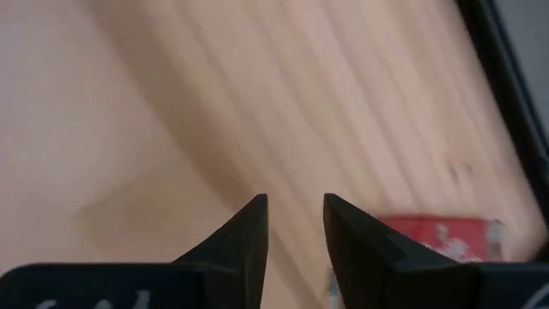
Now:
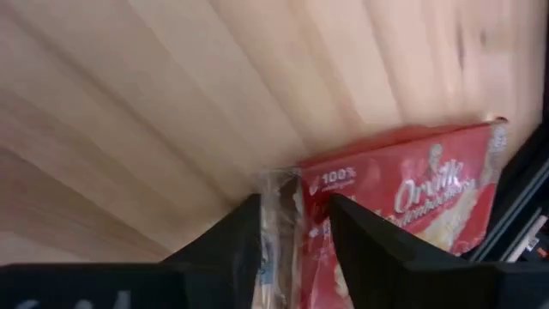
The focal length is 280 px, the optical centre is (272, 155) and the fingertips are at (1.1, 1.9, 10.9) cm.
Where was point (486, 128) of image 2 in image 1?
[482, 223]
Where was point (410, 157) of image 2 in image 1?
[423, 228]
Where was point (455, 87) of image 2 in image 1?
[453, 193]
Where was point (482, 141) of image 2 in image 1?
[480, 231]
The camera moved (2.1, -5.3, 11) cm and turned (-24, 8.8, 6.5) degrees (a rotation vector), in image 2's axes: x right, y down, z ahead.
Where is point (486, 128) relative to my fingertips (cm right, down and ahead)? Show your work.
Same point in image 1: (482, 223)
Lens distortion: small
Corrected for the turn = (482, 223) rotated by (24, -8.8, -6.5) degrees = (421, 83)
Shift in x = 421 − 486 = -65 px
Pixels from centre = 421 − 272 = 149 px
Depth = (focal length × move right − pixels from centre × move ahead) ÷ shift = (280 × 2.1 − 149 × 11) ÷ (-65) = (588 − 1639) ÷ (-65) = -1051 ÷ (-65) = 16.2 cm
Right of the camera ≈ 12.6 cm
Down from the camera ≈ -1.6 cm
Offset = (right, down, depth) − fingertips = (12.6, -1.6, 16.2) − (1.1, 1.9, 10.9) = (11.5, -3.5, 5.3) cm
If I closed now, would that point be between the fingertips? no
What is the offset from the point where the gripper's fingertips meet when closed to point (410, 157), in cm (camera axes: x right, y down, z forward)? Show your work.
Same point in image 1: (423, 228)
Lens distortion: small
Corrected for the turn = (423, 228) rotated by (24, -8.8, -6.5) degrees = (370, 94)
Shift in y = 94 − 157 = -63 px
Pixels from centre = 94 − 155 = -61 px
Depth = (focal length × move down − pixels from centre × move ahead) ÷ shift = (280 × (-5.3) − (-61) × 11) ÷ (-63) = (-1484 − (-671)) ÷ (-63) = -813 ÷ (-63) = 12.9 cm
Right of the camera = (x − centre x) × depth ÷ focal length = (410 − 272) × 12.9 ÷ 280 = 6.4 cm
Down from the camera = (y − centre y) × depth ÷ focal length = (157 − 155) × 12.9 ÷ 280 = 0.1 cm
Offset = (right, down, depth) − fingertips = (6.4, 0.1, 12.9) − (1.1, 1.9, 10.9) = (5.3, -1.8, 2.0) cm
If I closed now, would that point be between the fingertips? no
